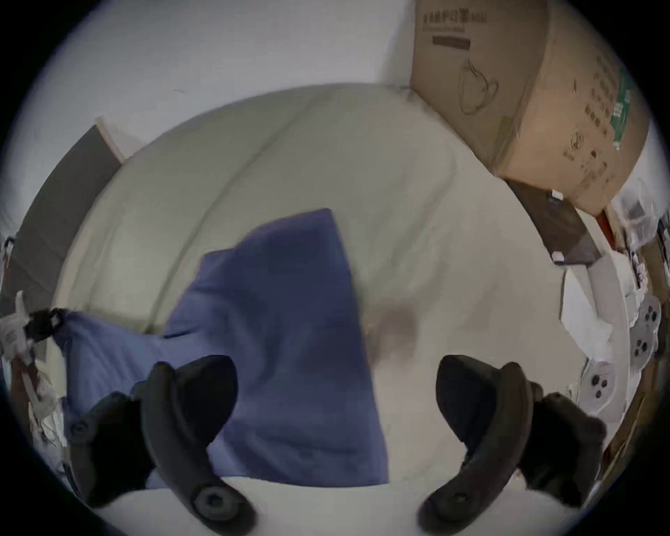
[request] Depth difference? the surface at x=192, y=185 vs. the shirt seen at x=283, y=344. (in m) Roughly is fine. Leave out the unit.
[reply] 0.11
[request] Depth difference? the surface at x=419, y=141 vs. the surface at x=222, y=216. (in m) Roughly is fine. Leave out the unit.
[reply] 0.06
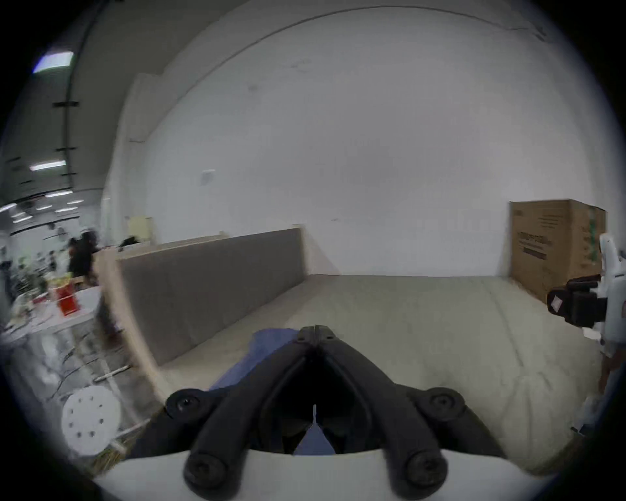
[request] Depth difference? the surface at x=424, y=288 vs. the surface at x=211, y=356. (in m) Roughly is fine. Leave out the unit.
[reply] 0.39
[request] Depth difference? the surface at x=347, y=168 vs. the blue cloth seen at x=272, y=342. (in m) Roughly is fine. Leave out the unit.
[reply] 0.61
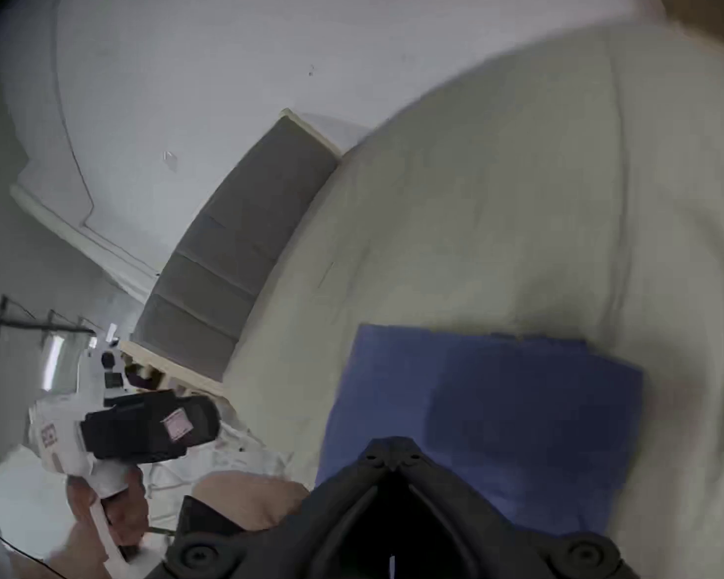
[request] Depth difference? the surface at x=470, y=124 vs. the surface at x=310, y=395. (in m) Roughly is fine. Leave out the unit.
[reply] 0.07
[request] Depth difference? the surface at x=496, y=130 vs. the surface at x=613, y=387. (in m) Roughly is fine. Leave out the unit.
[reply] 0.25
